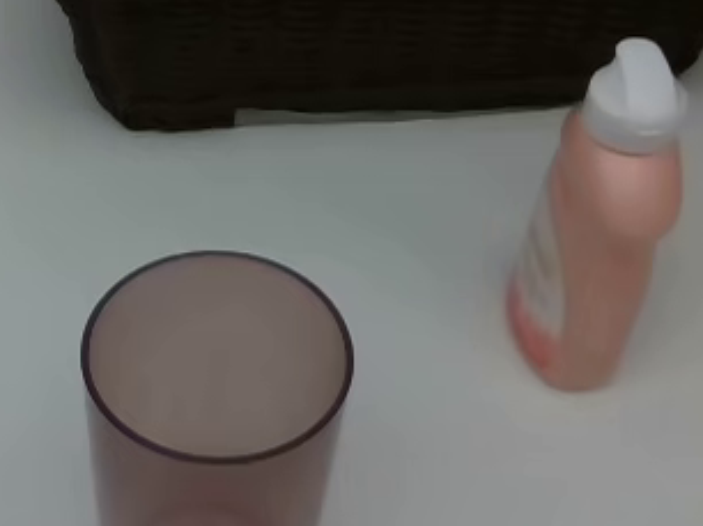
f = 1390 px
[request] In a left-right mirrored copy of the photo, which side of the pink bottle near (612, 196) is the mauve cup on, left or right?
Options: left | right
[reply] right
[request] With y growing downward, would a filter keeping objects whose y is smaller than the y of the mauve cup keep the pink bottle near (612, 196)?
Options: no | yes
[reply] yes
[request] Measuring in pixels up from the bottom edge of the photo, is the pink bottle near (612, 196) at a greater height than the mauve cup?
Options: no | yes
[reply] yes
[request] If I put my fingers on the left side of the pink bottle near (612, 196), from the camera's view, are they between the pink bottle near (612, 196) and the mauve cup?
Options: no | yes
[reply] yes
